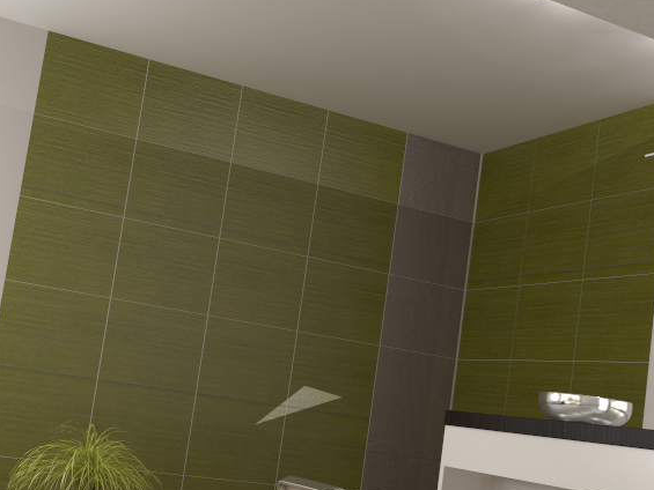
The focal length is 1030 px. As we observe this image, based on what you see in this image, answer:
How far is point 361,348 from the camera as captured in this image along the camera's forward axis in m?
5.76

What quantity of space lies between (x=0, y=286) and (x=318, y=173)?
1.82 m

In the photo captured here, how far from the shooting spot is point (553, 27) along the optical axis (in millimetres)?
4255

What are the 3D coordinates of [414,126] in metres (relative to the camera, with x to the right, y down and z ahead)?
(0.50, -0.67, 5.88)

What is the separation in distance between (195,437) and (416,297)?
154 cm

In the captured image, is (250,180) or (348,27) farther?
(250,180)

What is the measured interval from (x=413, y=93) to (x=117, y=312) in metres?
1.88

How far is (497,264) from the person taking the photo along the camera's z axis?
19.3ft

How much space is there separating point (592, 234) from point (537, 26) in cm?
133

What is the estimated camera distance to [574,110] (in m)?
5.23

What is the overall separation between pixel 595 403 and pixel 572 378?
1.81 meters

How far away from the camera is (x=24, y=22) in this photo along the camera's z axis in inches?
200

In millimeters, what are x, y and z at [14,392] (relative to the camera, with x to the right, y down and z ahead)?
(-1501, 710, 4907)

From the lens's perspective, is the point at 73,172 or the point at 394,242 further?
the point at 394,242

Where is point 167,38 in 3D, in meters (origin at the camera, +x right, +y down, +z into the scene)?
(-0.77, -0.99, 5.02)

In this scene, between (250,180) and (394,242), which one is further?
(394,242)

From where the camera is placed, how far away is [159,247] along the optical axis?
17.4 feet

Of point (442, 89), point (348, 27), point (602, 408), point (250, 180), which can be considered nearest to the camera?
point (602, 408)

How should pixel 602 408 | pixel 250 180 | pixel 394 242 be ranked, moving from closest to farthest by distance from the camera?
pixel 602 408 → pixel 250 180 → pixel 394 242

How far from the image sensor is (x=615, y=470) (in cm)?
280

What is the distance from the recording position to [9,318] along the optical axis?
493 cm

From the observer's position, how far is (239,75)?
17.8ft

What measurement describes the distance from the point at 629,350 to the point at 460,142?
1.82 metres
